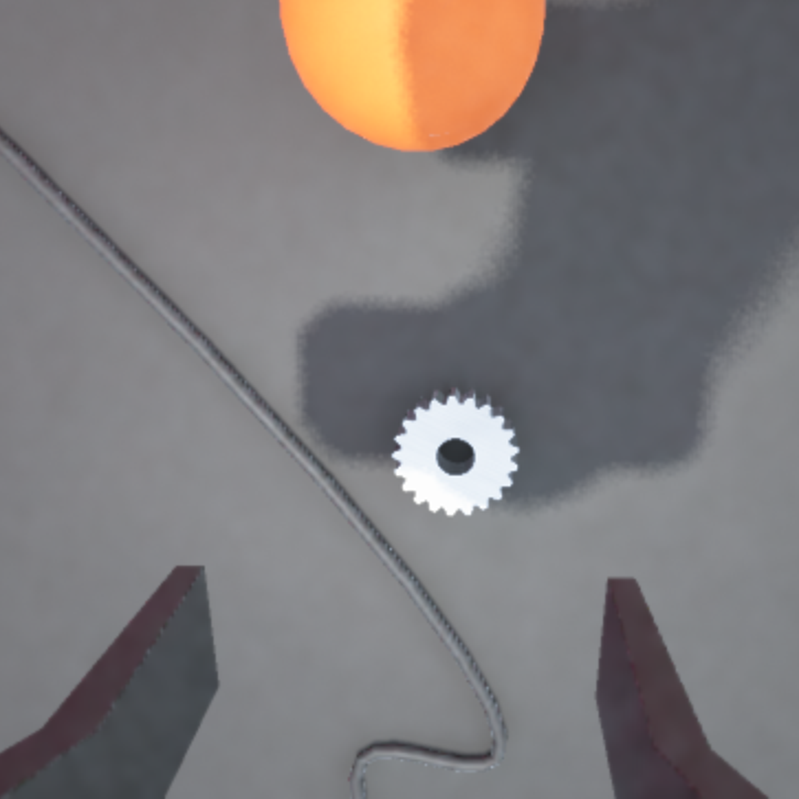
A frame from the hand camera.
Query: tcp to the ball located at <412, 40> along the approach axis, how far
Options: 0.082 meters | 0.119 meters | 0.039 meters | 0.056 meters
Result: 0.082 meters
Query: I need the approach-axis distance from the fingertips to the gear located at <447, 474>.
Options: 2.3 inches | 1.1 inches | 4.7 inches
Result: 4.7 inches
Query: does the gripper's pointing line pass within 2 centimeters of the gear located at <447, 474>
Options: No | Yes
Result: No
